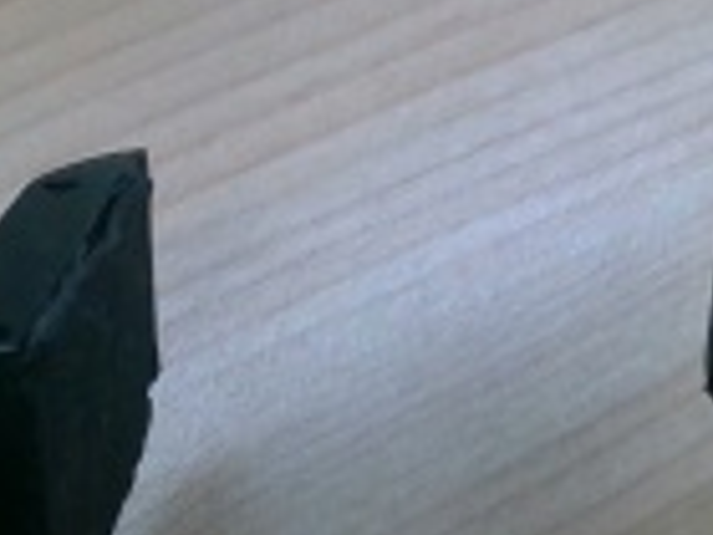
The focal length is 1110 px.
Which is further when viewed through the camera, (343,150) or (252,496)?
(343,150)

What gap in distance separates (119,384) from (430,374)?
0.160ft

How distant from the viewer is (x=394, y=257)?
136 mm

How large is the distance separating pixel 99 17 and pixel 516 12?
2.34 inches

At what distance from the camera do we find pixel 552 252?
5.39 inches

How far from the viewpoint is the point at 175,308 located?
13.1 centimetres

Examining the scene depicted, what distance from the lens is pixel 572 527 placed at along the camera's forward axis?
0.393 ft

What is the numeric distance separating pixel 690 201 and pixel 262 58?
0.060 meters

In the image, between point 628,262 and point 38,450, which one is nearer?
point 38,450

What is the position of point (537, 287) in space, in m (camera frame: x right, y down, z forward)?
(0.022, 0.002, 0.134)

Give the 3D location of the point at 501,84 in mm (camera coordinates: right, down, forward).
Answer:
(20, -25, 150)

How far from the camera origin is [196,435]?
0.123 metres

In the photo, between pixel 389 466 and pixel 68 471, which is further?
pixel 389 466

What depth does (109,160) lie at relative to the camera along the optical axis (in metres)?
0.092

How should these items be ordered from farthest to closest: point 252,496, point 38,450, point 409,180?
1. point 409,180
2. point 252,496
3. point 38,450

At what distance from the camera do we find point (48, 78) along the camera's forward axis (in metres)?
0.147

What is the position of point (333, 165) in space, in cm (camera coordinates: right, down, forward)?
(-0.3, -1.3, 14.2)

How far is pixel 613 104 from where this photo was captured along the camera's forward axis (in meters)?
0.149

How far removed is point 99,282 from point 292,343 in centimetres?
5.0

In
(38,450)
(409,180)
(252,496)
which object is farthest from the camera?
(409,180)

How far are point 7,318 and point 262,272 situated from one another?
0.208ft

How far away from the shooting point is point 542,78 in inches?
5.93

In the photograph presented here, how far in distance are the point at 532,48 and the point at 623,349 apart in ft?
0.152
